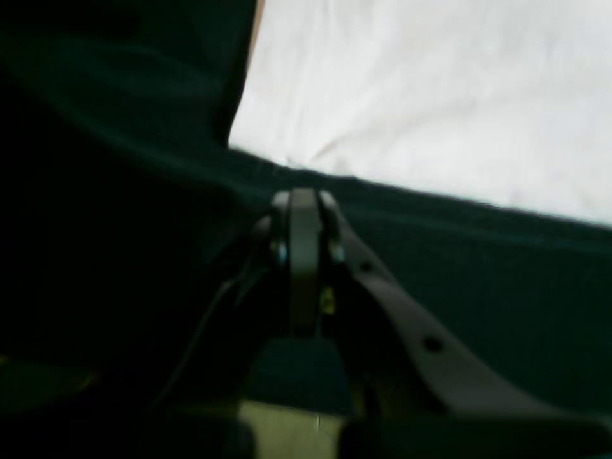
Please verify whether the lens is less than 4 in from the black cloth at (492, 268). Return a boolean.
false

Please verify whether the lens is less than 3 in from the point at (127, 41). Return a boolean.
false

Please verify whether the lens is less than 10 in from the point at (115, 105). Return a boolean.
true

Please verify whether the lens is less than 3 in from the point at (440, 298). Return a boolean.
false

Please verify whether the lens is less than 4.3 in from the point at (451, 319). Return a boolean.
false

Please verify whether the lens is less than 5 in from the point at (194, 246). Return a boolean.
false

